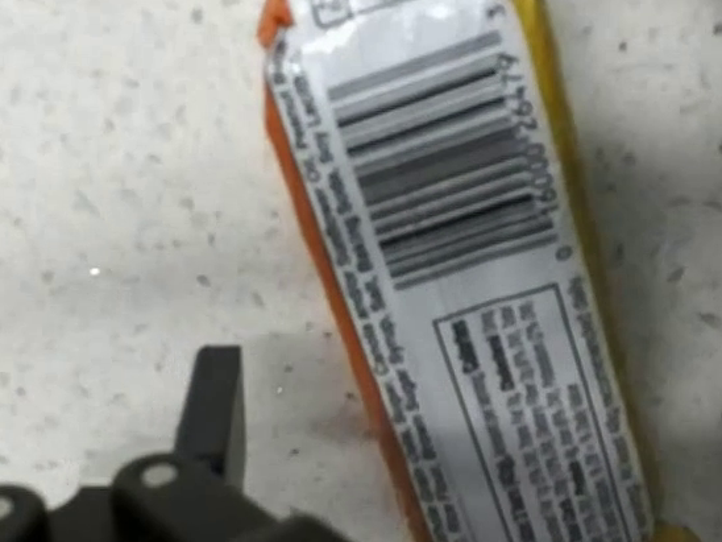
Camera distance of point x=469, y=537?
0.159m
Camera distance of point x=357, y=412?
0.180m
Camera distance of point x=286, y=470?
0.185m
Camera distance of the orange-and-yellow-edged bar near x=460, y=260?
0.141m
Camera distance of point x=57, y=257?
0.170m
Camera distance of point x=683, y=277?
0.168m
